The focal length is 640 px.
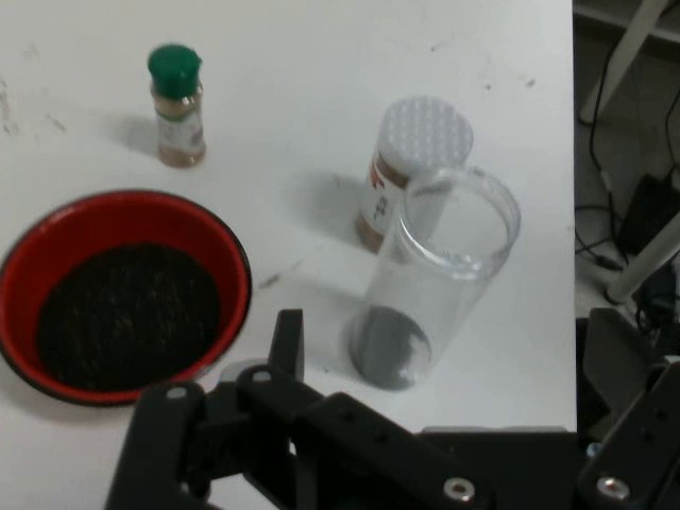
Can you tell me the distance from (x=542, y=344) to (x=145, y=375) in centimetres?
29.2

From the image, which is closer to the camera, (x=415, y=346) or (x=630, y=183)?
(x=415, y=346)

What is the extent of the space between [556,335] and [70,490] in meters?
0.36

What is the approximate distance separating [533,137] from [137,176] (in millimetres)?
366

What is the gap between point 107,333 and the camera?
16.43 inches

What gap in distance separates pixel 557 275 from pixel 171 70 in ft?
1.12

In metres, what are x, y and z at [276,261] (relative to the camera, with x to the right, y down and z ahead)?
(-0.051, 0.006, 0.506)

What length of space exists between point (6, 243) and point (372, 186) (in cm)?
27.6

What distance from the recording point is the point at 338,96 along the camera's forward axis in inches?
24.15

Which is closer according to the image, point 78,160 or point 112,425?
point 112,425

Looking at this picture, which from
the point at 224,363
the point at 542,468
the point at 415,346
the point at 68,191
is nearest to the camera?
the point at 542,468

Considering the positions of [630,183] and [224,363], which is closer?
[224,363]

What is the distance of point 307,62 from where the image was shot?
63.3 centimetres

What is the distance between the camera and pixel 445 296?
34.3cm

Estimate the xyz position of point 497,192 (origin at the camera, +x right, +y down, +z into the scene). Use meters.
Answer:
(0.084, -0.033, 0.344)

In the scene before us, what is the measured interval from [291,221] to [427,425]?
195 millimetres

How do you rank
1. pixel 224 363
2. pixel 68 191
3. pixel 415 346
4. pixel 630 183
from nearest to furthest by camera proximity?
pixel 415 346 → pixel 224 363 → pixel 68 191 → pixel 630 183

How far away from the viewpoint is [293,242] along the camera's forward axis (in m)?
0.52

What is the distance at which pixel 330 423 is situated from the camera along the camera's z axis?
11.3cm

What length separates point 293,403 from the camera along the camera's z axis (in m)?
0.13

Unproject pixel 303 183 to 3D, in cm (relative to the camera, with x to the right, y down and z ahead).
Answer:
(-3.2, -6.1, 55.2)

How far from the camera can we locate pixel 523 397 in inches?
18.54

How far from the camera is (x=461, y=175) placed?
346mm
